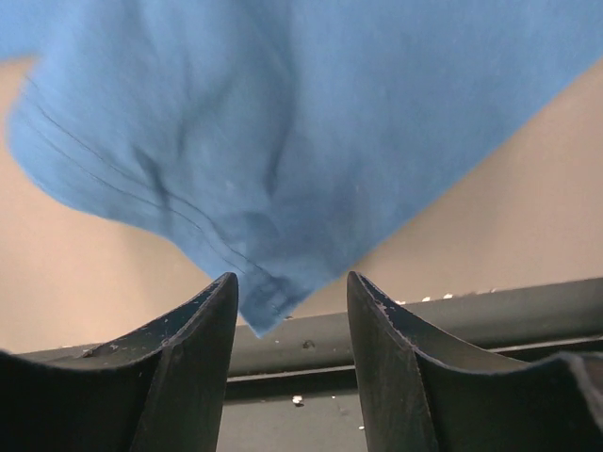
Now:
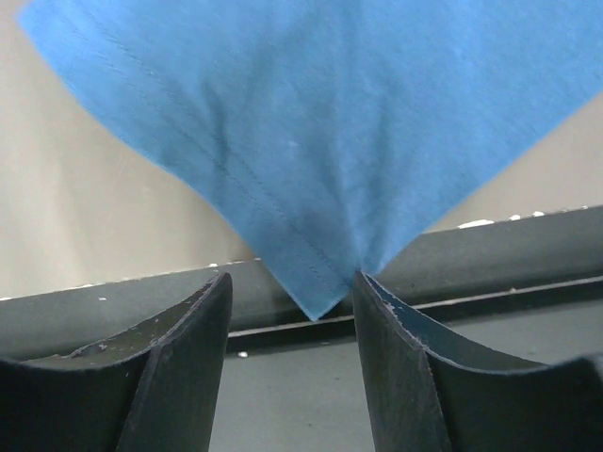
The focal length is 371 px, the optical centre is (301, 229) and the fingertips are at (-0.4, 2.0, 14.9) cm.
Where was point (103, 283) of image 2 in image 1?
[78, 345]
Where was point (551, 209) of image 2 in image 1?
[461, 292]
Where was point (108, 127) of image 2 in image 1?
[56, 199]
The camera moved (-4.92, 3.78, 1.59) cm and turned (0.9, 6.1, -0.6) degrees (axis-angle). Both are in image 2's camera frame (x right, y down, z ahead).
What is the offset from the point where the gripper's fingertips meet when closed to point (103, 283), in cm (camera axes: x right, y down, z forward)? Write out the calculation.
Match in image 1: (78, 345)
Lens distortion: small
Corrected for the turn = (78, 345) rotated by (-0.9, -6.1, 0.6) degrees = (18, 358)
Shift in x = 18 - 103 = -85 px
Pixels from centre = 18 - 301 = -283 px
Depth = (focal length * move right - pixels from centre * move ahead) / shift = (371 * (-4.92) - (-283) * 1.59) / (-85) = (-1825.32 - (-449.97)) / (-85) = -1375.35 / (-85) = 16.2 cm
Right of the camera ~ -8.8 cm
Down from the camera ~ 2.4 cm
Offset = (right, down, depth) - fingertips = (-8.8, 2.4, 16.2) - (-0.4, 2.0, 14.9) = (-8.4, 0.4, 1.3) cm
Between the fingers? no
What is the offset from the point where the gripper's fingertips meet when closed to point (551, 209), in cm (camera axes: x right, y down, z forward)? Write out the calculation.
Match in image 1: (461, 292)
Lens distortion: small
Corrected for the turn = (461, 292) rotated by (-0.9, -6.1, 0.6) degrees = (416, 297)
Shift in x = 416 - 551 = -135 px
Pixels from centre = 416 - 301 = 115 px
Depth = (focal length * move right - pixels from centre * move ahead) / shift = (371 * (-4.92) - 115 * 1.59) / (-135) = (-1825.32 - 182.85) / (-135) = -2008.17 / (-135) = 14.9 cm
Right of the camera ~ 10.2 cm
Down from the camera ~ -0.8 cm
Offset = (right, down, depth) - fingertips = (10.2, -0.8, 14.9) - (-0.4, 2.0, 14.9) = (10.6, -2.8, 0.0) cm
Between the fingers? no
